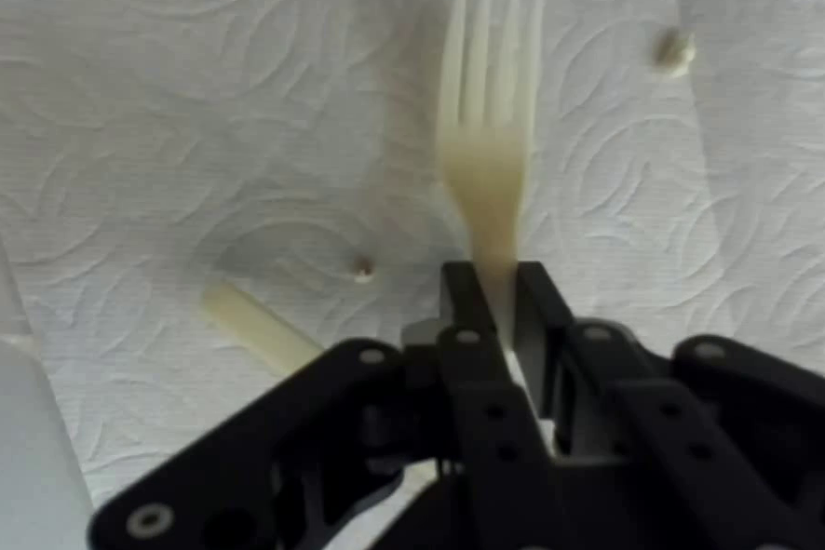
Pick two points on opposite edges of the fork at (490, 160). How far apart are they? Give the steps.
Real span ≈ 2.3 cm
Opposite edges: (437, 155), (527, 165)
Span in pixels = √((527 − 437)² + (165 − 155)²) = 91 px
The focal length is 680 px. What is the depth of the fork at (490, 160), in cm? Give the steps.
Distance from the camera = focal length × real span / span in pixels = 680 × 2.3 / 91 = 17.2 cm
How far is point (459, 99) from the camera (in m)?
0.170
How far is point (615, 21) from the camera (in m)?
0.175
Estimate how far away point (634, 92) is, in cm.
17.9
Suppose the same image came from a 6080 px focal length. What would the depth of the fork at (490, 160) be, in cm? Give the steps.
Distance from the camera = focal length × real span / span in pixels = 6080 × 2.3 / 91 = 153.7 cm
